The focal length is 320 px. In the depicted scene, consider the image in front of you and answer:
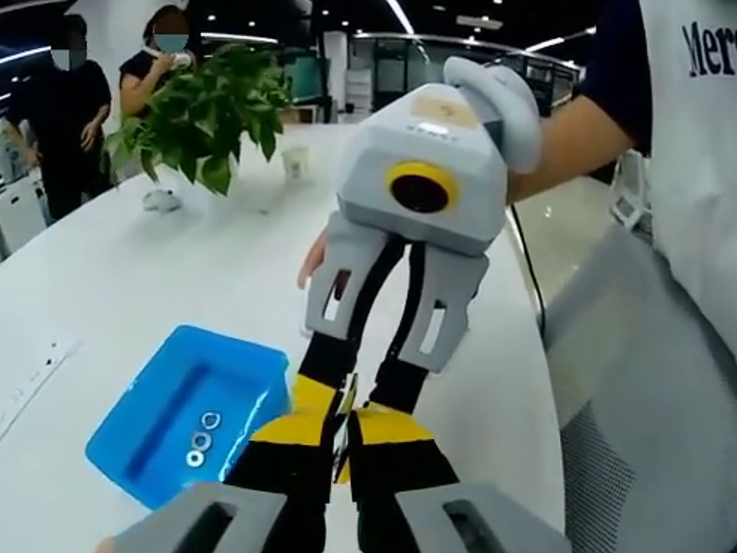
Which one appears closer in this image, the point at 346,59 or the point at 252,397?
the point at 252,397

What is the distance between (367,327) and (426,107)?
28.6cm

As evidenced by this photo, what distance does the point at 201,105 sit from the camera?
41.8 cm

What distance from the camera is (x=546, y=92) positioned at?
14.419ft

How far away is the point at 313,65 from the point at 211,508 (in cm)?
188.5

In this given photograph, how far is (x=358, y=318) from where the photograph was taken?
154 millimetres

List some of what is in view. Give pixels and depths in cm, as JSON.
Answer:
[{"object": "potted plant", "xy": [205, 114], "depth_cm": 41.7}, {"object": "container", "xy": [176, 409], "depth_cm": 24.3}]

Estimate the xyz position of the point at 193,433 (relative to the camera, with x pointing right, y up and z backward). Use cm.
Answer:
(-15.3, -14.4, -22.7)

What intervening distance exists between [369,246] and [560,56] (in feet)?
22.288

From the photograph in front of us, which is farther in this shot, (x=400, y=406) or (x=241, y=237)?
(x=241, y=237)

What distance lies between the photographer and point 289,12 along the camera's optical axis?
128.3 centimetres

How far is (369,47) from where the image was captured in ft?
16.203

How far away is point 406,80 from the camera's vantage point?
5.235 metres

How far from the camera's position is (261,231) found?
0.545m

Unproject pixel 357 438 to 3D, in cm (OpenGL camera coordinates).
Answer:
(-0.3, -5.2, -9.3)

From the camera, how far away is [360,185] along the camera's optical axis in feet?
0.416

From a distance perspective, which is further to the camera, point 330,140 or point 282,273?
point 330,140

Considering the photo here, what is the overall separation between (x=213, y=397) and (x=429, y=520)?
278mm
